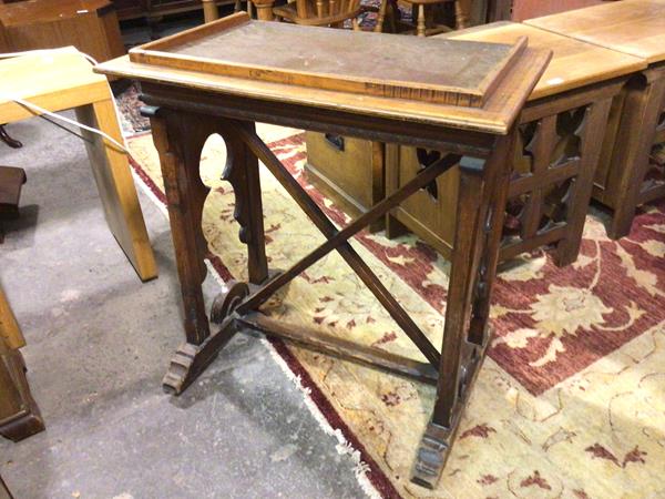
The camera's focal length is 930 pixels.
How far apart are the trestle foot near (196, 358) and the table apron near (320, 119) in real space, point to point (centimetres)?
Looks like 74.6 cm.
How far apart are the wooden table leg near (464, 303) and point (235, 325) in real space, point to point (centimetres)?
Looks like 73.9 cm.
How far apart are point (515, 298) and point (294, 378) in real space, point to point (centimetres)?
Looks like 64.8 cm.
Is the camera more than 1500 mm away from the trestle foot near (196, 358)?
yes
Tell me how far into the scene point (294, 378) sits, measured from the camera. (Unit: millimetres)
Point (294, 378) sits about 2180 mm away.
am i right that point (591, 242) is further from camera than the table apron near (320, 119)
yes
